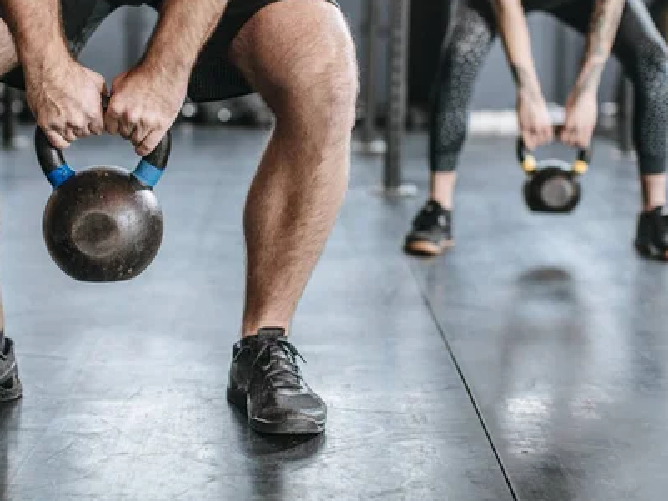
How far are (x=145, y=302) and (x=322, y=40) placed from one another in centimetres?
88

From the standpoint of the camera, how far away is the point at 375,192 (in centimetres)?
412

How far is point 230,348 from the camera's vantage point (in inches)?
79.4

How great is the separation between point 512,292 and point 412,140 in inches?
150

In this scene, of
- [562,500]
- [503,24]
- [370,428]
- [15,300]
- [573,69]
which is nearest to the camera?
[562,500]

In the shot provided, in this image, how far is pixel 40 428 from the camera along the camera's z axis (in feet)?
5.14

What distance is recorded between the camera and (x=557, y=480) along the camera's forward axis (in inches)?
55.5

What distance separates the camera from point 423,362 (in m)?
1.94

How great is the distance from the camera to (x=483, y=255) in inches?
117

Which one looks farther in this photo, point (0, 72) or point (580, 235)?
point (580, 235)

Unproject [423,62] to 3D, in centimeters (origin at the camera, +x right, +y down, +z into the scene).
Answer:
(49, -103, 728)

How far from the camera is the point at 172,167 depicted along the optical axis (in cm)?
472

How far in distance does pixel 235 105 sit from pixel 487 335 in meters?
4.93

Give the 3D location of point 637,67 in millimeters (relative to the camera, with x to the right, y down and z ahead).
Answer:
(677, -410, 2997)

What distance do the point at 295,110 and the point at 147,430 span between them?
0.42 meters

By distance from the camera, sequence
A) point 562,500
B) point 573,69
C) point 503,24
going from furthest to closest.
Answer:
point 573,69 > point 503,24 > point 562,500

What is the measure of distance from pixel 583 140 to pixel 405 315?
615mm

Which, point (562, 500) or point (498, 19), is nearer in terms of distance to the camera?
point (562, 500)

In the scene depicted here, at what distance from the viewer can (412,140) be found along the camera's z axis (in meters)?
6.32

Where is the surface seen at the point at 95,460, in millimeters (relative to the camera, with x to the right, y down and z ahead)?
(-259, 229, 1443)

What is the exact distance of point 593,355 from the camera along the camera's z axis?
6.63 feet

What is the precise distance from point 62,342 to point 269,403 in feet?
1.85

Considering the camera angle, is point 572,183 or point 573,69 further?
point 573,69
